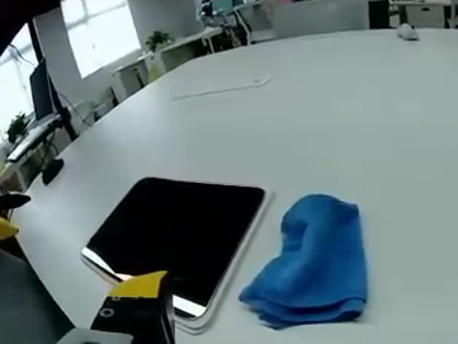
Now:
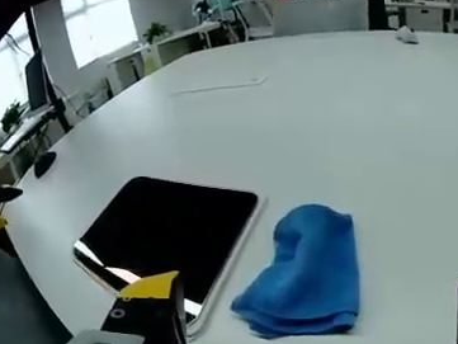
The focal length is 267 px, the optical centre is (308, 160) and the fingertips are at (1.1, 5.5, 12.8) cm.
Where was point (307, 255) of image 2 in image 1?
[314, 244]
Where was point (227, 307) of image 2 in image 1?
[235, 299]
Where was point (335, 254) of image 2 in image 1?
[341, 242]
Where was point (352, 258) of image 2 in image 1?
[358, 245]
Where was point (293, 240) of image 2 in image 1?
[300, 230]
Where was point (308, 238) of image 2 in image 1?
[314, 226]
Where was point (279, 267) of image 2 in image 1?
[287, 257]
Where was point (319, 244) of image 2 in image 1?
[324, 232]
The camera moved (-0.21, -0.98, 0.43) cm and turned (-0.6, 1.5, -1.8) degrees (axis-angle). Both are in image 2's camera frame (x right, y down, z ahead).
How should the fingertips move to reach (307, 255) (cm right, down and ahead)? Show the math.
In image 1: (314, 244)
Lens distortion: too large to triangulate
Depth ≈ 18.7 cm
Right of the camera ≈ -0.1 cm
Down from the camera ≈ 7.0 cm
From the fingertips = (right, down, depth) - fingertips = (-0.1, 7.0, 18.7) - (1.1, 5.5, 12.8) = (-1.2, 1.5, 5.9) cm
Would closing now pinch that exact spot? no
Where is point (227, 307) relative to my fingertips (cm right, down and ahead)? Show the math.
In image 1: (235, 299)
Lens distortion: too large to triangulate
Depth ≈ 18.0 cm
Right of the camera ≈ -6.3 cm
Down from the camera ≈ 11.6 cm
From the fingertips = (right, down, depth) - fingertips = (-6.3, 11.6, 18.0) - (1.1, 5.5, 12.8) = (-7.4, 6.1, 5.2) cm
Would closing now pinch that exact spot? no
